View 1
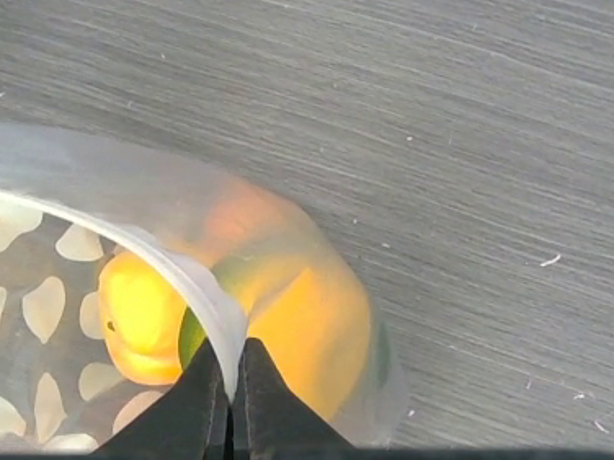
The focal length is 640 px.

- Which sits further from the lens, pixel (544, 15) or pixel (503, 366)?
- pixel (544, 15)
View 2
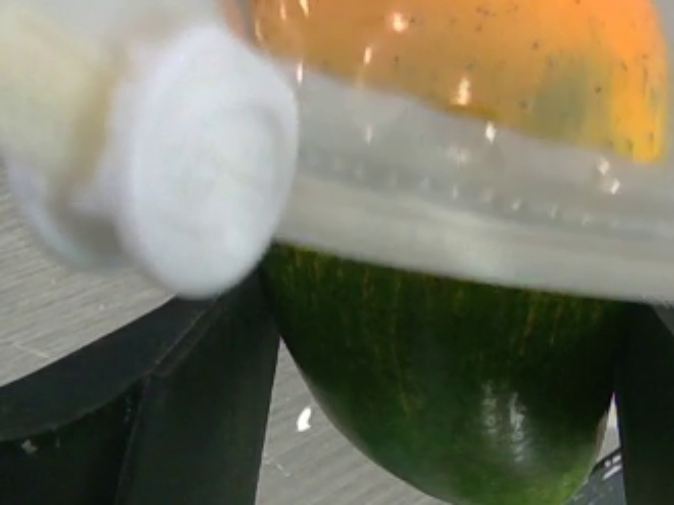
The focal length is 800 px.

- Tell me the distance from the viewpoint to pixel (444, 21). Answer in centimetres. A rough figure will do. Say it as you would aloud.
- nine centimetres
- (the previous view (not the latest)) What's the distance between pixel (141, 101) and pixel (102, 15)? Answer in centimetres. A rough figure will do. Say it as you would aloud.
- seven centimetres
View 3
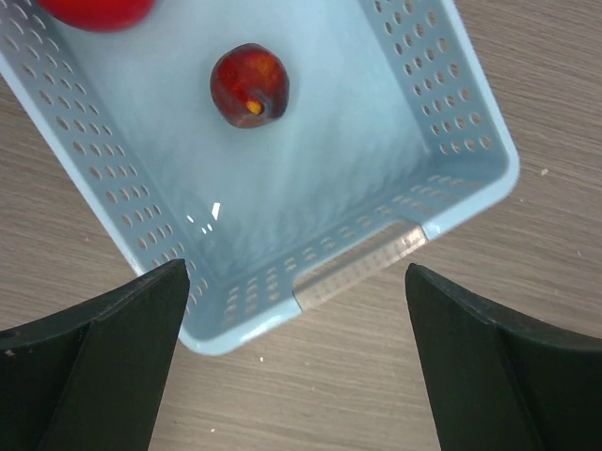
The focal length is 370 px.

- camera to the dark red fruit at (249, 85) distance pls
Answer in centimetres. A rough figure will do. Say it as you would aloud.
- twenty-two centimetres
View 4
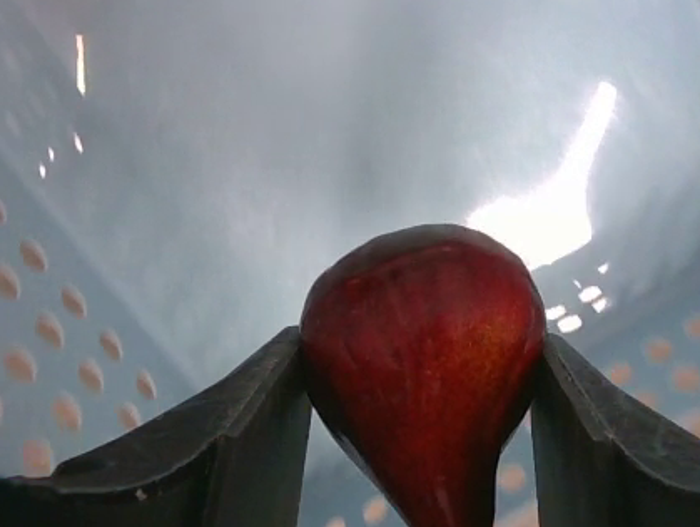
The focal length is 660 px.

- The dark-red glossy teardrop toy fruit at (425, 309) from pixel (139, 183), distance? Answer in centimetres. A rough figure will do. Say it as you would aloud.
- eleven centimetres
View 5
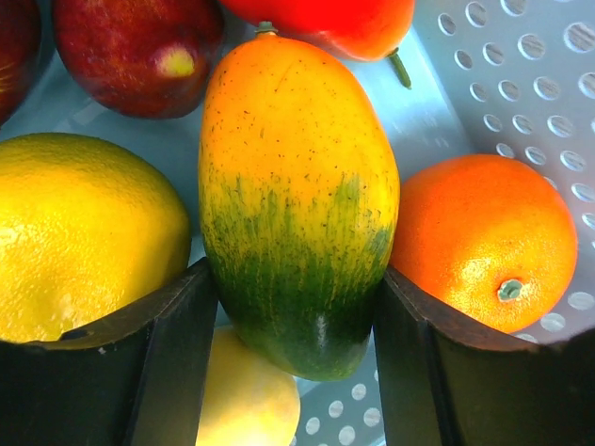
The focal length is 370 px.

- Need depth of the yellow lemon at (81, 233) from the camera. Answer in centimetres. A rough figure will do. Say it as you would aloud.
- ten centimetres
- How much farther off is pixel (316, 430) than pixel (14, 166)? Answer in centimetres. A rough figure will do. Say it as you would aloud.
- eight centimetres
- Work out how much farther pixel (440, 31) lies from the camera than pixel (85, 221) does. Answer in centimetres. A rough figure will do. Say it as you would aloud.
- four centimetres
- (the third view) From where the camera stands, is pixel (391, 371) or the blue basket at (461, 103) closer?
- the blue basket at (461, 103)
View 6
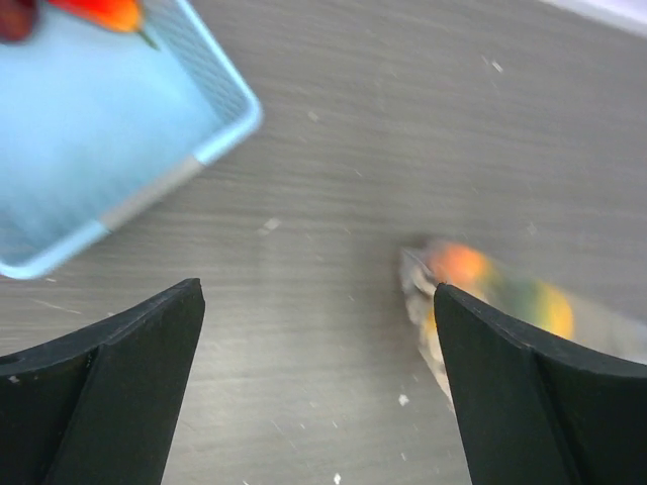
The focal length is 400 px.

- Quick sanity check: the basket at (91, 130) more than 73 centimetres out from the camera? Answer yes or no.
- no
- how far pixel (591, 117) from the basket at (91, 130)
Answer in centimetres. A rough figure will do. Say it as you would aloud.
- sixty-two centimetres
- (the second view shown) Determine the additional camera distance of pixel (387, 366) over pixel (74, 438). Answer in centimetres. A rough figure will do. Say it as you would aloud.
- four centimetres
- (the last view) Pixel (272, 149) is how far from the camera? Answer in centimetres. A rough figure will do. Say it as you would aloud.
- thirty-nine centimetres
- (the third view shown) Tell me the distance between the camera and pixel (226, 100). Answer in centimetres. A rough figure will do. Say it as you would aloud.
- twenty-three centimetres
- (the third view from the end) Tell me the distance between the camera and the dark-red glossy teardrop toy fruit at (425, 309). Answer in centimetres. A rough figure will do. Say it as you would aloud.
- eleven centimetres
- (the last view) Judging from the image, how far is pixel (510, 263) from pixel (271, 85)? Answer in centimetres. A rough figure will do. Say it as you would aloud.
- thirty-five centimetres
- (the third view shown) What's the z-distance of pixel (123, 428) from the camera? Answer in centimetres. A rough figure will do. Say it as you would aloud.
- ten centimetres
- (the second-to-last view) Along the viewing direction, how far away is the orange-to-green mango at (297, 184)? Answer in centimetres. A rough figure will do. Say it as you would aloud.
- nine centimetres
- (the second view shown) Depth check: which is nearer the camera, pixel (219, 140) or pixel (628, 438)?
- pixel (219, 140)
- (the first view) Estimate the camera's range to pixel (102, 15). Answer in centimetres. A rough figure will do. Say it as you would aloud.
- forty centimetres
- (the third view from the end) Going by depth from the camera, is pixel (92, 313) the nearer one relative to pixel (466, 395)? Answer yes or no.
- no
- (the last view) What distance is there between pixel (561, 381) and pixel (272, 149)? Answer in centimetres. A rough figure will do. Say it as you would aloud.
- thirty-six centimetres
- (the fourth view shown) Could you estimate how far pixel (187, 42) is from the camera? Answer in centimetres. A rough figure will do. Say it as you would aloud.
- eighteen centimetres
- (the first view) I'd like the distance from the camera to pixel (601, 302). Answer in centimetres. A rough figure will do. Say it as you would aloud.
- thirty-six centimetres
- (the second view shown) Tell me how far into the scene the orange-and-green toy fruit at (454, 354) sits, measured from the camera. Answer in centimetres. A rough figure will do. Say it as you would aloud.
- eleven centimetres
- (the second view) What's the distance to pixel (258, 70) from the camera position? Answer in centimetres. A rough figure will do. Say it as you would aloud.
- ten centimetres
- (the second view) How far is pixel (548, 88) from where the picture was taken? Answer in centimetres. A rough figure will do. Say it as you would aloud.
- nine centimetres
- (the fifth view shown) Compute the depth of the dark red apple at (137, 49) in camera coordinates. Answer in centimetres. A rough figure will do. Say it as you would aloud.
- ten centimetres
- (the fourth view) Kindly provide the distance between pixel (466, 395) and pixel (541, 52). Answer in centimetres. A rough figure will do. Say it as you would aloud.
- eleven centimetres
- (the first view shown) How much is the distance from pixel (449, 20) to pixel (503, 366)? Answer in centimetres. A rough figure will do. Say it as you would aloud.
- twenty centimetres
